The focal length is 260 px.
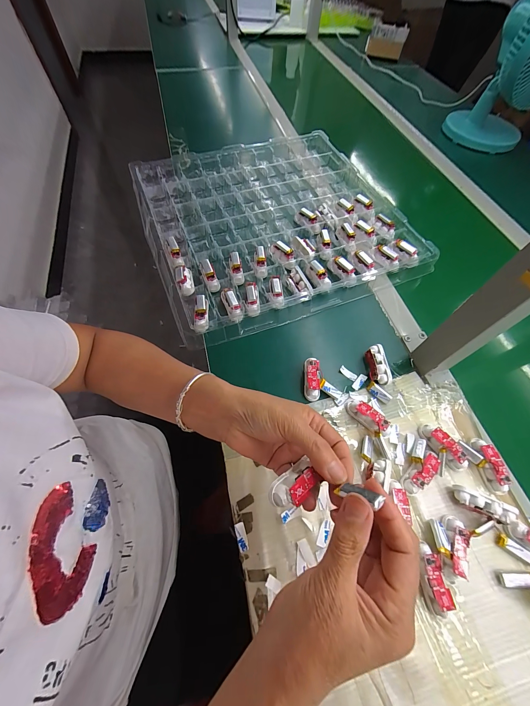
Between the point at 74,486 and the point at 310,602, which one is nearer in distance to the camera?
the point at 310,602

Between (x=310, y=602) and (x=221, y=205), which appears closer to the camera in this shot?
(x=310, y=602)

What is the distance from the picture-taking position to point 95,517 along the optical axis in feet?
0.827

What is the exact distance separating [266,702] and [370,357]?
0.338m

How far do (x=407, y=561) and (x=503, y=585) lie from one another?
221 mm

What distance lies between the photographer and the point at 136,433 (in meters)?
0.430

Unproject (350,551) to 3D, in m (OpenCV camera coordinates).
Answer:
(0.054, 0.124, 0.166)

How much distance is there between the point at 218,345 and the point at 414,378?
11.55 inches

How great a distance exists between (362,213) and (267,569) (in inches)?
23.20

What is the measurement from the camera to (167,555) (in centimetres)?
34.9

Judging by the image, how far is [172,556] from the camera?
0.360 metres

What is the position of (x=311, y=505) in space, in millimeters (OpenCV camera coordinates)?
(37, 120, 208)

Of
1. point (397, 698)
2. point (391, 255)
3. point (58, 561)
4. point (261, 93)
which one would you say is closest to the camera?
point (58, 561)

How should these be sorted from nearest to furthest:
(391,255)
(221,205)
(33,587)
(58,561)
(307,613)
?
(307,613), (33,587), (58,561), (391,255), (221,205)

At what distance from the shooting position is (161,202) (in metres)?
0.559

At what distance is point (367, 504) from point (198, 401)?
16.6 centimetres

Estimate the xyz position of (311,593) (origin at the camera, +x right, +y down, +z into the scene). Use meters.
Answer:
(0.029, 0.148, 0.163)

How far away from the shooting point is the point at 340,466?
209 millimetres

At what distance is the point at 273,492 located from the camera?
20.8 cm

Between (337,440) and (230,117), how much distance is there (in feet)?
4.417

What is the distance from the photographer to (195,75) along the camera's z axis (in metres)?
0.870

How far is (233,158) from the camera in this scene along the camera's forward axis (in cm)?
61.2

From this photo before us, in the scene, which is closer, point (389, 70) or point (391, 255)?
point (391, 255)
